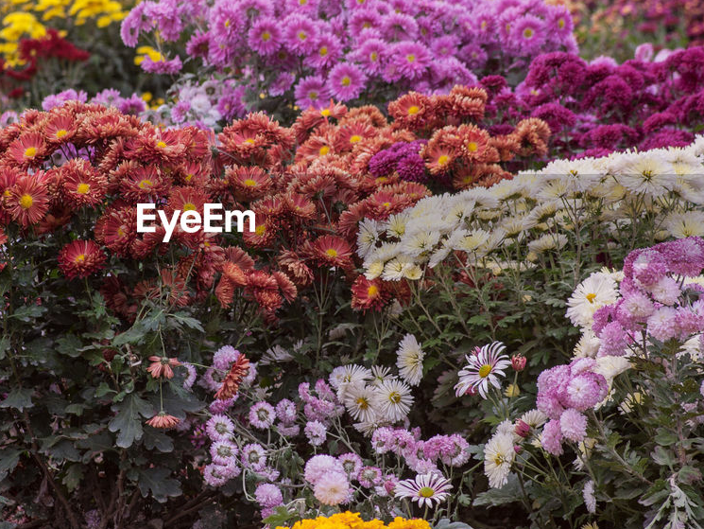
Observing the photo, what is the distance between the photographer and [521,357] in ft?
8.42

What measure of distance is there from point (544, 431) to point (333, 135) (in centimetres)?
146

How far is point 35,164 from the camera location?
265cm

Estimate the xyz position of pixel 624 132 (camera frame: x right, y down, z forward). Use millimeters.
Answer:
(1038, -508, 3776)

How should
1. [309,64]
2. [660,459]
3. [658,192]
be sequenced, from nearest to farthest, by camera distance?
[660,459], [658,192], [309,64]

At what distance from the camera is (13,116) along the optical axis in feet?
12.6

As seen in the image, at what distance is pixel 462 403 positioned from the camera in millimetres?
2967

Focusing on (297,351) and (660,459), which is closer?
(660,459)

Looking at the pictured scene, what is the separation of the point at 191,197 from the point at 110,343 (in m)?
0.47

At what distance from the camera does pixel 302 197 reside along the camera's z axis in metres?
2.98

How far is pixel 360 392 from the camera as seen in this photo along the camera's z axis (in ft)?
9.30

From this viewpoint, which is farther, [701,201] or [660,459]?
[701,201]

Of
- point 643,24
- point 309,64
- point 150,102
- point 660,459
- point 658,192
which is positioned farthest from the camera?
point 643,24

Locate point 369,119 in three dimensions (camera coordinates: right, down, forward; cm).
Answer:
(6, -54, 362)

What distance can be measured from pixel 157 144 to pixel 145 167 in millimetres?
76

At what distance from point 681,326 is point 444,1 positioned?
9.04ft

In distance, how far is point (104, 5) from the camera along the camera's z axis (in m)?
5.40

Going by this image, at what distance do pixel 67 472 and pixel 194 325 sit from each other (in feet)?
1.93

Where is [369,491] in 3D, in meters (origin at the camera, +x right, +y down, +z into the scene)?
(0.05, 0.63, 2.74)

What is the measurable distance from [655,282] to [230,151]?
142 centimetres

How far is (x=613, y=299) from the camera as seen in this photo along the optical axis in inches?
100.0

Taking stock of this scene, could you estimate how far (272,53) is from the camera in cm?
397
